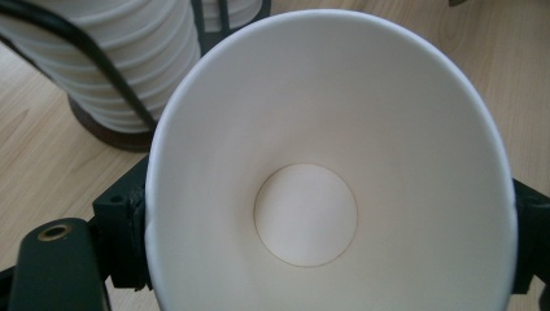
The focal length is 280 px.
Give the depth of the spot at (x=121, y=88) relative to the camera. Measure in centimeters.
about 12.7 centimeters

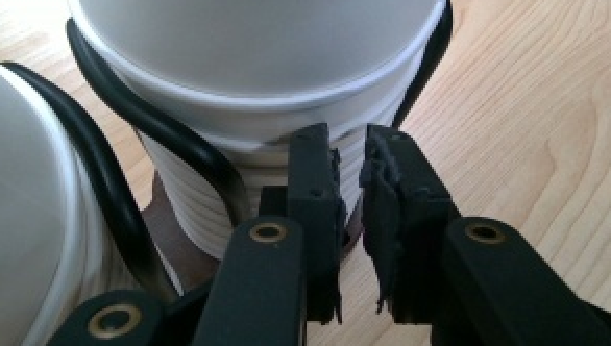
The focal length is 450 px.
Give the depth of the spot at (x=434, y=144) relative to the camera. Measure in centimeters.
about 25.7 centimeters

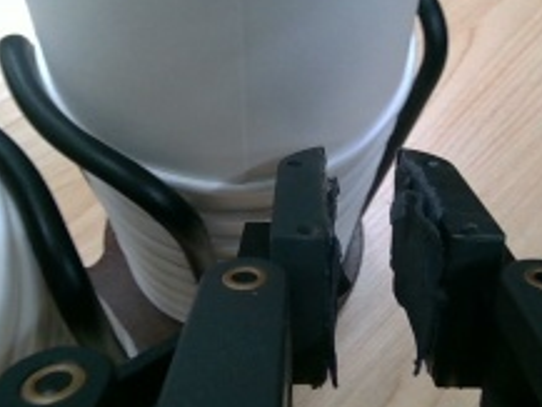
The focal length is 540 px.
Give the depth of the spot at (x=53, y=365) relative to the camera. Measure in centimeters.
about 6.3 centimeters

